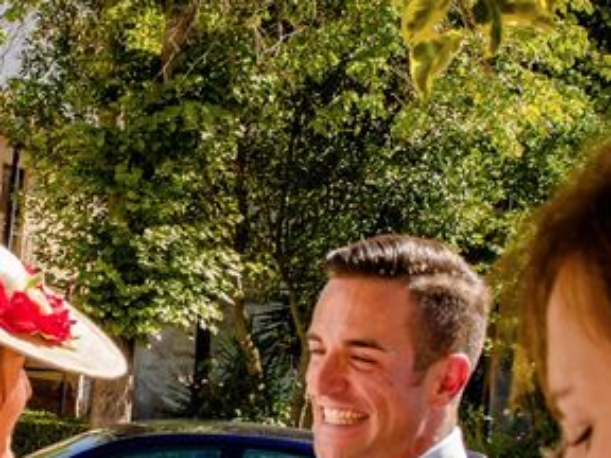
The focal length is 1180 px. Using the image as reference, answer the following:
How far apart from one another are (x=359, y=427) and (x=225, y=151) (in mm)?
11614

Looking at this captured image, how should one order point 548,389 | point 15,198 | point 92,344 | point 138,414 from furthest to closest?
point 138,414
point 15,198
point 92,344
point 548,389

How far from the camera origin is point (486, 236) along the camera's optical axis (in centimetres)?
2169

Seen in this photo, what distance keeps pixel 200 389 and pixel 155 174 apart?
5924 mm

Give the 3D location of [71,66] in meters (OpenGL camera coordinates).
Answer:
(-2.95, 2.03, -14.97)

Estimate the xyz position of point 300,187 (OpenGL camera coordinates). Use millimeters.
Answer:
(-82, 578, -16938)

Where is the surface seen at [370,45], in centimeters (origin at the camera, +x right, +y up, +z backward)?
(77, 219, -1458)

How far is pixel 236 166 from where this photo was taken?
55.5 feet

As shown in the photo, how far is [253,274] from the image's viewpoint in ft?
56.1

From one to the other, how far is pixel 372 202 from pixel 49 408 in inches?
546

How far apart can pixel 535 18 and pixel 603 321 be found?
6.06 ft

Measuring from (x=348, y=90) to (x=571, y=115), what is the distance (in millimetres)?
3344

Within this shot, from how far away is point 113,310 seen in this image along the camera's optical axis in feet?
43.1

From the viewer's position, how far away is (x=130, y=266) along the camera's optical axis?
13217 millimetres

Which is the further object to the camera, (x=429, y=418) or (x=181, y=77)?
(x=181, y=77)

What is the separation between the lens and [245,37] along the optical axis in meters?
13.8

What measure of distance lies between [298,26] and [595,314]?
13.3 metres

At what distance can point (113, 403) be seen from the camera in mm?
13651

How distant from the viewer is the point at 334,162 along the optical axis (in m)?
17.0

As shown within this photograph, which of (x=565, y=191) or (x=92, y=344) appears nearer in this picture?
(x=565, y=191)

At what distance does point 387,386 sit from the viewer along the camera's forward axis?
2.84 m

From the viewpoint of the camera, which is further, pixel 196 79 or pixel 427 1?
pixel 196 79

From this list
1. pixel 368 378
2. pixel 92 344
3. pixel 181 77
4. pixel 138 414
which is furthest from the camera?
pixel 138 414
